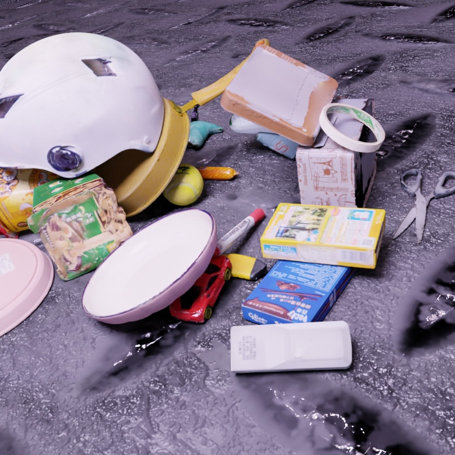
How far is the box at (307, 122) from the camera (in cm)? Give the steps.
Edge pixels: (242, 65), (369, 194)
Actual size ≈ 25.1 cm
Size in the image = √((369 − 242)² + (194 − 65)²) = 181 px
Focal length ≈ 580 px
Distance = focal length × actual size / size in the image = 580 × 25.1 / 181 = 80.4 cm
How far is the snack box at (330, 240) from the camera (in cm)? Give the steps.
Edge pixels: (265, 229), (382, 239)
Actual size ≈ 14.6 cm
Size in the image = √((382 − 265)² + (239 − 229)²) = 117 px
Distance = focal length × actual size / size in the image = 580 × 14.6 / 117 = 72.4 cm
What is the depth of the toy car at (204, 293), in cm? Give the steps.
Edge pixels: (228, 258), (175, 318)
Actual size ≈ 9.8 cm
Size in the image = √((228 − 175)² + (318 − 258)²) = 80 px
Distance = focal length × actual size / size in the image = 580 × 9.8 / 80 = 71.0 cm
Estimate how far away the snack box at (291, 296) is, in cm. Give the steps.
Edge pixels: (243, 315), (353, 270)
Actual size ≈ 14.3 cm
Size in the image = √((353 − 243)² + (315 − 270)²) = 119 px
Distance = focal length × actual size / size in the image = 580 × 14.3 / 119 = 69.7 cm
